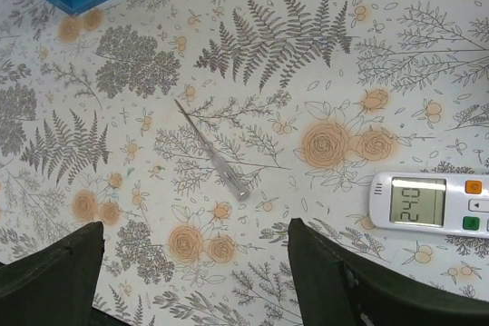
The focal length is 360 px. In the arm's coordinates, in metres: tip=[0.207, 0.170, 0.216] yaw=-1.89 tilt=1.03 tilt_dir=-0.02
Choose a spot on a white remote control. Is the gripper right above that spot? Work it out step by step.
White remote control: pixel (423, 202)
Where the gripper would land: (295, 223)
Offset right in the image ~ 0.102 m
Offset up in the image ~ 0.018 m
Image right, in the arm's axes = (cos(yaw), sin(yaw)) = (cos(-1.89), sin(-1.89)) = (-0.314, -0.949)
Image up, in the arm's axes = (-sin(yaw), cos(yaw)) = (0.949, -0.314)
Move = offset right * image right + offset up * image up = 0.102 * (-0.314, -0.949) + 0.018 * (0.949, -0.314) = (-0.015, -0.102) m
Goal = tip + move = (0.207, 0.170) + (-0.015, -0.102) = (0.192, 0.068) m
Distance to move = sqrt((-0.015)**2 + (-0.102)**2) = 0.103 m
Lined up (within 0.02 m)? 0.103 >= 0.02, so no
